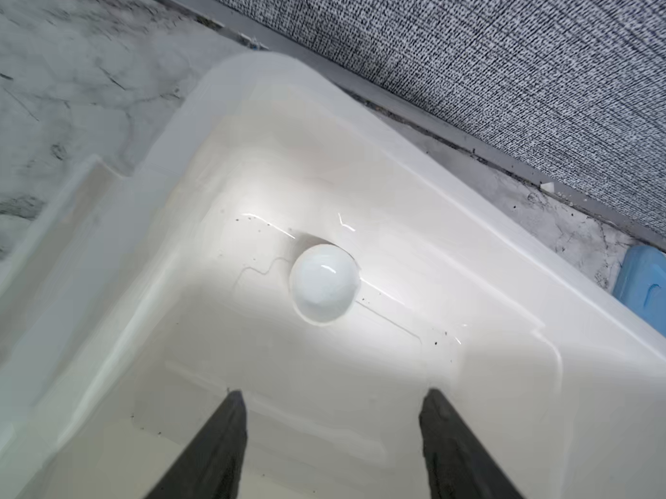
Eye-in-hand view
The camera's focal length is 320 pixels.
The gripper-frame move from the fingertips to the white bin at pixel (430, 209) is 5.4 centimeters to the right, 1.9 centimeters up and 9.3 centimeters forward.
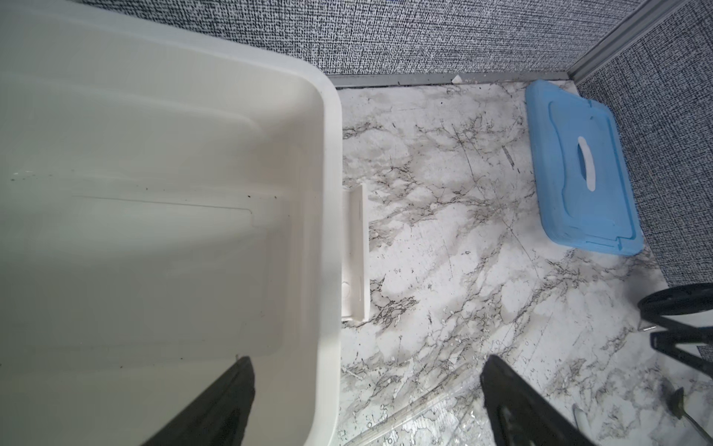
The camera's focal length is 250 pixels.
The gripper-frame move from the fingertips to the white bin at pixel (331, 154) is 2.1 centimeters to the left, 5.5 centimeters up and 10.7 centimeters forward.
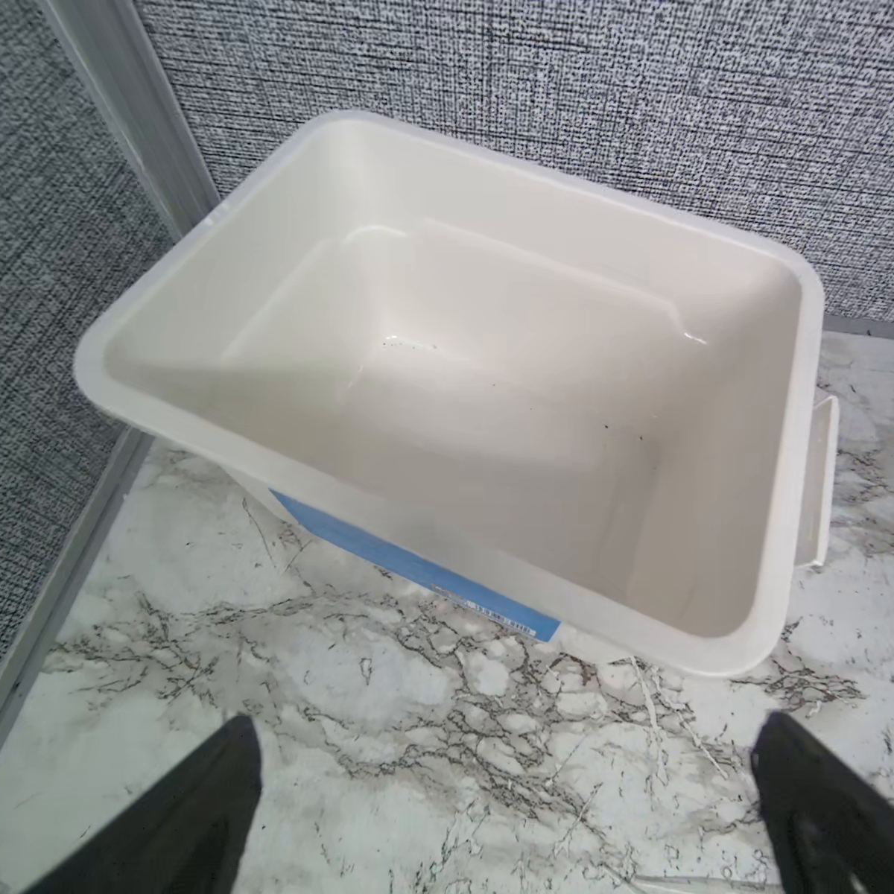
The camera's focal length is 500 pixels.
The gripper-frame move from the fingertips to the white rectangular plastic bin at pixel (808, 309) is 16.5 centimeters to the right, 3.5 centimeters up and 20.7 centimeters forward.
